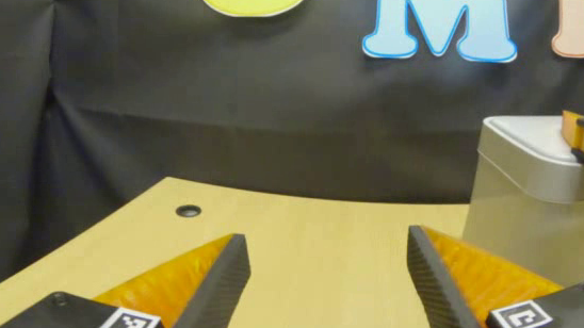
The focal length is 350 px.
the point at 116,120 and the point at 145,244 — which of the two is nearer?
the point at 145,244

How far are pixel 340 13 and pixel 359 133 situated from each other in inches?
12.88

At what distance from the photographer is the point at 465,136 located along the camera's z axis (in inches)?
29.69

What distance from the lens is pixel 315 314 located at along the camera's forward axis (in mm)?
471

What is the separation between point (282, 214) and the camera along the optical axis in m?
0.771

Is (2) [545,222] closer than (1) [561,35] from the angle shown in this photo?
Yes

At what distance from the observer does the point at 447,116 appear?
29.32 inches

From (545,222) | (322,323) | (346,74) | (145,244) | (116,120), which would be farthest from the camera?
(116,120)

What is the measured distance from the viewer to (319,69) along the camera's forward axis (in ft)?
2.479

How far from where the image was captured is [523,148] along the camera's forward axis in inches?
12.77

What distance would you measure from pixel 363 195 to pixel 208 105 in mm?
466

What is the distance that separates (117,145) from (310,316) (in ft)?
2.539

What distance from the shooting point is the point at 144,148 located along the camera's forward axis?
914 millimetres

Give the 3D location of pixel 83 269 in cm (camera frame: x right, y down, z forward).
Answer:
(-37.0, 24.1, 50.8)

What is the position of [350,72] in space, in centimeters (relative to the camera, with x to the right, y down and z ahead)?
(13.3, -23.5, 74.7)

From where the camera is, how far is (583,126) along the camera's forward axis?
0.265 m

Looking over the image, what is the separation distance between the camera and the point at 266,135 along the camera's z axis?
0.830 meters

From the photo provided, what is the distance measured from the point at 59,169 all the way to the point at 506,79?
141.1 cm

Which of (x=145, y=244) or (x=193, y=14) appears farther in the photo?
(x=193, y=14)

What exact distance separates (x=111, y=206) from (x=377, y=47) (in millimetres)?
979

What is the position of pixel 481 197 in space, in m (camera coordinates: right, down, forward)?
(0.278, 0.071, 0.457)

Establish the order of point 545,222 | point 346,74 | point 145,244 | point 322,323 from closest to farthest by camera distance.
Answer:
point 545,222 < point 322,323 < point 145,244 < point 346,74

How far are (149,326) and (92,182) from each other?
1.112m
